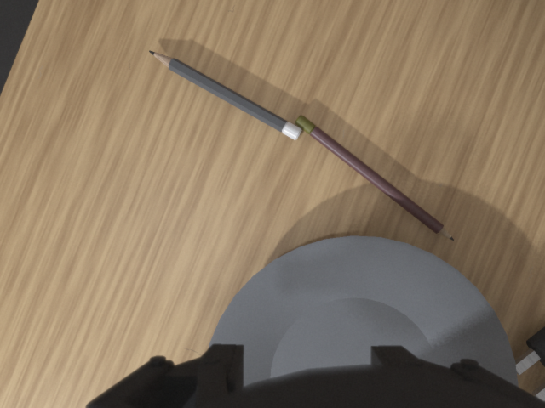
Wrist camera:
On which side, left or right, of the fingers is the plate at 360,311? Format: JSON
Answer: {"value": "right"}
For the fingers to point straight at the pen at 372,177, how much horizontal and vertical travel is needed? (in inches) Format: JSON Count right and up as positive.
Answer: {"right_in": 2.0, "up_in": 2.7}
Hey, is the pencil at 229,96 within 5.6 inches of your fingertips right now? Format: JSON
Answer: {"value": false}
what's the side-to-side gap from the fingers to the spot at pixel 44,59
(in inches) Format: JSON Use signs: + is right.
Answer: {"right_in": -6.4}
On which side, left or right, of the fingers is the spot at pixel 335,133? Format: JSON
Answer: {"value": "right"}
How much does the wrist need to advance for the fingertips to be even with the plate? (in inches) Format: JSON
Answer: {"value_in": 5.0}
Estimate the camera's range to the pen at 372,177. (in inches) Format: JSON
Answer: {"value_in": 10.3}
